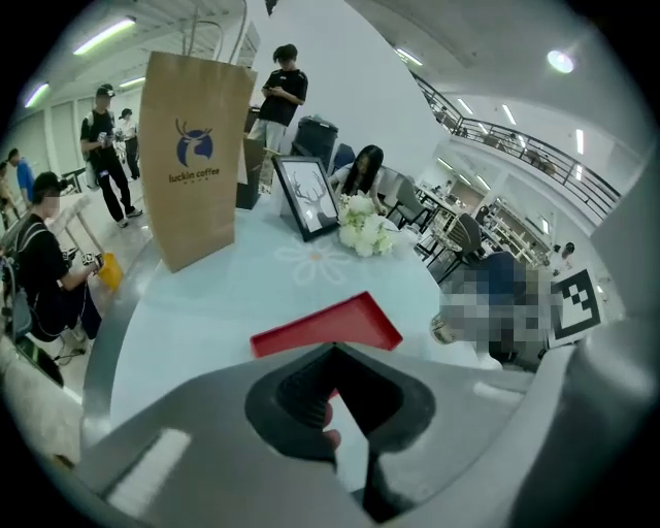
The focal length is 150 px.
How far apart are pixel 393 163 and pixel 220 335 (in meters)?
3.57

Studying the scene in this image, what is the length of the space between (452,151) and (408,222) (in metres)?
3.93

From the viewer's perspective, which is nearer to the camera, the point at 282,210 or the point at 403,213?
the point at 282,210

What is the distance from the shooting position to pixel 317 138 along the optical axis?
1.80 meters

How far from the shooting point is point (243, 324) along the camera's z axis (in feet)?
0.59

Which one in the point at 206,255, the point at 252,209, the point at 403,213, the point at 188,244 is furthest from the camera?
the point at 403,213

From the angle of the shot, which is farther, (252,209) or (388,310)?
(252,209)

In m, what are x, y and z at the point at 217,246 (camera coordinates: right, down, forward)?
(-0.200, -0.033, 0.235)

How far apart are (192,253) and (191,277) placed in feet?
0.13

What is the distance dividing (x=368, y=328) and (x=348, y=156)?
2.97 m

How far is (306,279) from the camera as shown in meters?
0.26

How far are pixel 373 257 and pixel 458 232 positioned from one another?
1584 millimetres

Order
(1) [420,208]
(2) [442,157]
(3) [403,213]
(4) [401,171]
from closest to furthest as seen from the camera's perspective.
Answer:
(1) [420,208]
(3) [403,213]
(4) [401,171]
(2) [442,157]

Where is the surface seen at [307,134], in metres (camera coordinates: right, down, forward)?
(-0.332, -1.829, 1.776)

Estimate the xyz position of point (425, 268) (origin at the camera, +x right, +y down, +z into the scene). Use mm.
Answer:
(274, 8, 416)

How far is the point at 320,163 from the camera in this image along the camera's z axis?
14.93 inches

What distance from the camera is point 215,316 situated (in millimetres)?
172

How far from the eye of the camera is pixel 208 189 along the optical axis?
16.1 centimetres

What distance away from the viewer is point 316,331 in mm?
204

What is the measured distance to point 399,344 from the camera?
0.740ft

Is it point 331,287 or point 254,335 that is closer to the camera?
point 254,335

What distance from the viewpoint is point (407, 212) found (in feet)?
5.41

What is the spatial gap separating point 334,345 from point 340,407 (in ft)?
0.40
